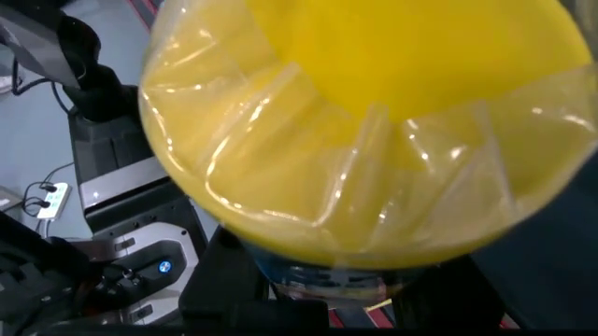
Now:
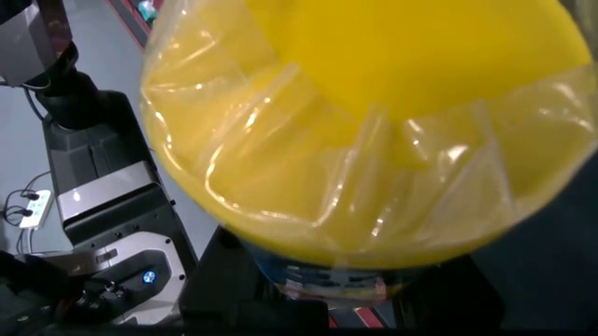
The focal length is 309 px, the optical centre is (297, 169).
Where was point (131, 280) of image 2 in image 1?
[147, 269]
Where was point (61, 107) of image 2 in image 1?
[86, 100]
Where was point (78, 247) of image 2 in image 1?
[97, 235]
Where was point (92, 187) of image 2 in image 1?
[112, 177]
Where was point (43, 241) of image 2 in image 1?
[59, 231]
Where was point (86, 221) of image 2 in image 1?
[106, 210]
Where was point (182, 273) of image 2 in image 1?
[197, 263]
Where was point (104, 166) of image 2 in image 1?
[124, 158]
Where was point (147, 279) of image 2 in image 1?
[162, 269]
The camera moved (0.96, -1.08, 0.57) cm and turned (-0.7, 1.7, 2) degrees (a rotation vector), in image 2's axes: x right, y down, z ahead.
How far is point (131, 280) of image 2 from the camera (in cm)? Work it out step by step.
Same point in image 1: (147, 269)
Lens distortion: small
Corrected for the turn = (147, 269) rotated by (0.7, -1.7, -2) degrees = (140, 272)
Disparity in x = 140 − 131 = 9 px, too small to triangulate
Depth by eye ≈ 44.5 cm
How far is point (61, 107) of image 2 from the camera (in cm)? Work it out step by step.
Same point in image 1: (86, 100)
Lens distortion: small
Corrected for the turn = (86, 100) rotated by (0.7, -1.7, -2) degrees = (69, 102)
Disparity in x = 69 − 61 = 8 px, too small to triangulate
Depth by eye ≈ 51.9 cm
